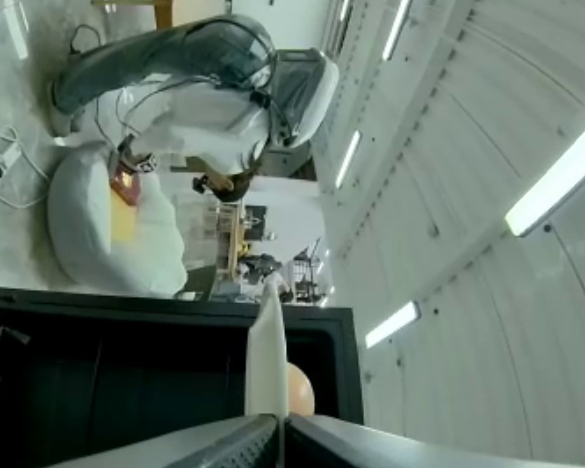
distance point (436, 437) and the egg at (297, 391)
Use metres. Don't guess: give NOT_FOUND if it isn't shown.
Answer: 3.28 m
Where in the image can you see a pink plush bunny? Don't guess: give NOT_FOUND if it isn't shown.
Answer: NOT_FOUND
